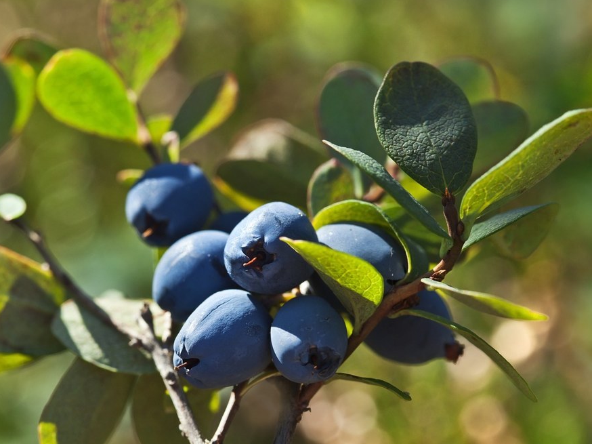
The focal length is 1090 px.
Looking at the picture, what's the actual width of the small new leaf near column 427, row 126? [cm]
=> Somewhere near 1.0 centimeters.
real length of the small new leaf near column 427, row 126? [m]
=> I'd put the small new leaf near column 427, row 126 at 0.015 meters.
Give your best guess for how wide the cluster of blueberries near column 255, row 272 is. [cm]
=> Best guess: 2.1 centimeters.
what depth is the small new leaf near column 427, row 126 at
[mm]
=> Roughly 117 millimeters from the viewpoint.
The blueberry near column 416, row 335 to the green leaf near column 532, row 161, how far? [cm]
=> That's roughly 2.8 centimeters.
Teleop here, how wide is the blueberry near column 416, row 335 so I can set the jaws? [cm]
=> Around 0.8 centimeters, I'd say.
